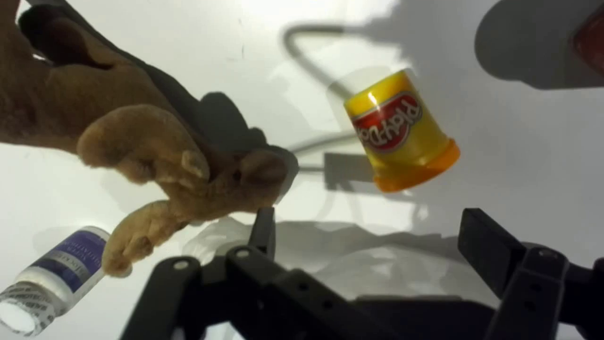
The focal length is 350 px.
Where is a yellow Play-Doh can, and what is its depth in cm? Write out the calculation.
Position in the image: (412, 151)
Endpoints: (372, 85), (425, 181)
Apparent size = sqrt((425 - 372)**2 + (181 - 85)**2) = 110 px
Real size ~ 5.8 cm
Distance from the camera = focal length * real size / apparent size = 350 * 5.8 / 110 = 18.5 cm
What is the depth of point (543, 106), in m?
0.199
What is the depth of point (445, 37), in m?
0.192
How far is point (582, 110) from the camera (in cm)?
19.6
